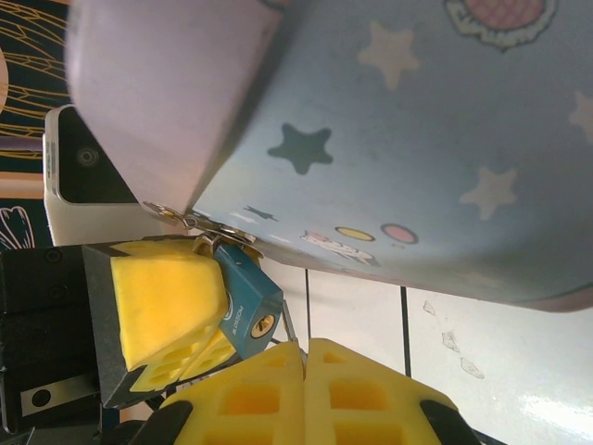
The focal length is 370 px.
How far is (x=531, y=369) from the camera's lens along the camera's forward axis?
13.2 cm

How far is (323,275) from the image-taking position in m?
0.256

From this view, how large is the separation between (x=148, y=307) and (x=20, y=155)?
25.71 inches

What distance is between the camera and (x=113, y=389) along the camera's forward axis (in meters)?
0.120

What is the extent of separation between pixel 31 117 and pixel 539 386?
75.9 cm

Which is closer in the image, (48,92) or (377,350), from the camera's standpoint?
(377,350)

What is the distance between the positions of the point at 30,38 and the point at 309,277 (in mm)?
679

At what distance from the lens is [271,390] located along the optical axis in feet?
0.229

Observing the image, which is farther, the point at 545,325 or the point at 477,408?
the point at 477,408

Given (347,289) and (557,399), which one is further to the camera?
(347,289)

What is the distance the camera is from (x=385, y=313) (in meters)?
0.200

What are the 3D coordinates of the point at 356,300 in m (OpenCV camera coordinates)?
(0.037, 0.045, 0.223)

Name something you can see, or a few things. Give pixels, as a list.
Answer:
- padlock (248,300)
- key (289,323)
- box (417,139)

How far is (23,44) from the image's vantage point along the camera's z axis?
2.014 ft

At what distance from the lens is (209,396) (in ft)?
0.216

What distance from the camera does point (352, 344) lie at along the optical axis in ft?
0.746

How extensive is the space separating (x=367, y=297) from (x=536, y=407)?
0.098 m

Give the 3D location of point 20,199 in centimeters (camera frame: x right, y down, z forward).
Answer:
(-45.3, -4.4, 59.5)
